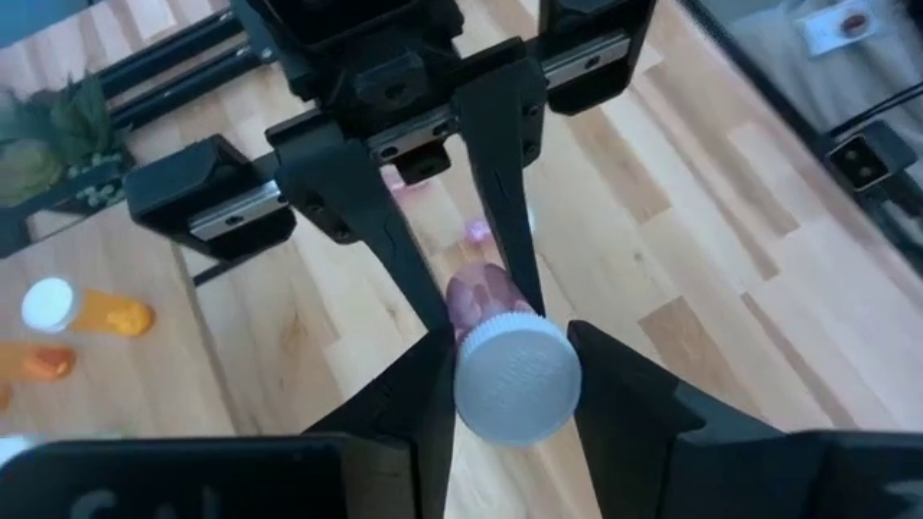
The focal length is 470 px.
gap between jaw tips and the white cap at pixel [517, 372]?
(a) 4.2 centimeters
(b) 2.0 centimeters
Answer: (b)
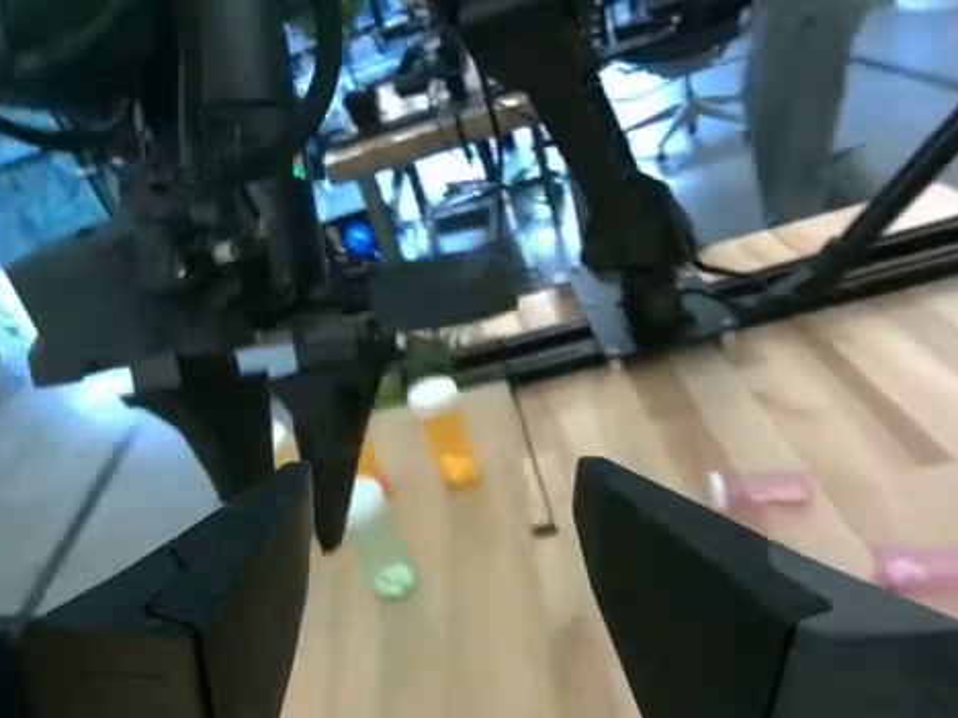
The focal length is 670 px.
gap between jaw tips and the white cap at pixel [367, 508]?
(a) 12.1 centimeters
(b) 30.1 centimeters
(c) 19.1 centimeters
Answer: (c)
